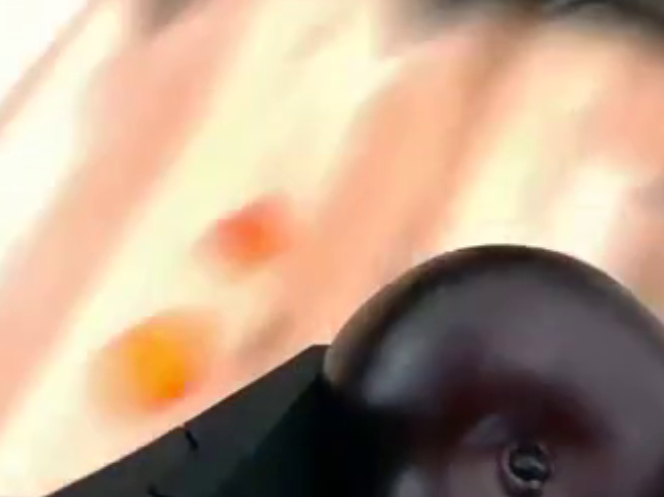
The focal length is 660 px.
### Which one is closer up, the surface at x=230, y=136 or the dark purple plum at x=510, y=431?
The dark purple plum at x=510, y=431

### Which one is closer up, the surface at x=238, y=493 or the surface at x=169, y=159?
The surface at x=238, y=493

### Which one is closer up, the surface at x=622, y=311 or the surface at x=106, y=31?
The surface at x=622, y=311

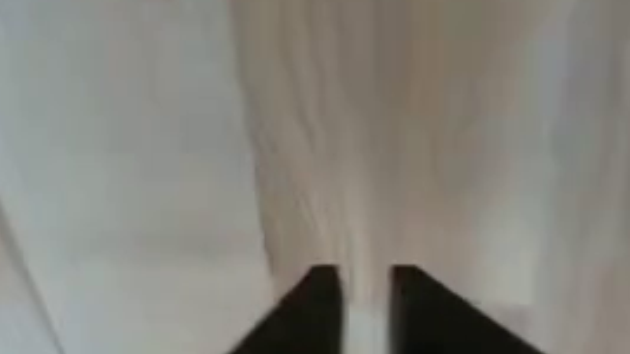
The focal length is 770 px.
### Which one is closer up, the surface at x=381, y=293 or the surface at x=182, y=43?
The surface at x=182, y=43

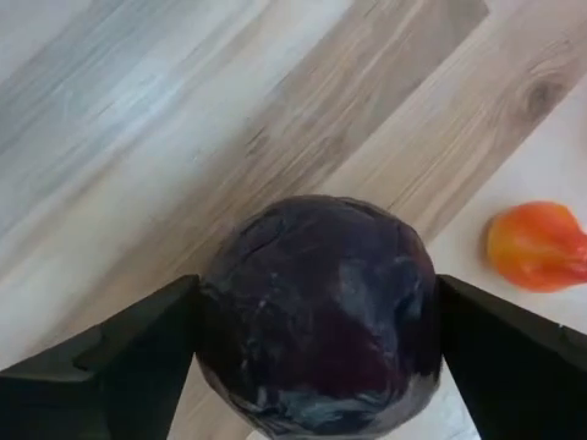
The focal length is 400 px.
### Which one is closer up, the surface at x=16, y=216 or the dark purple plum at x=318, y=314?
The dark purple plum at x=318, y=314

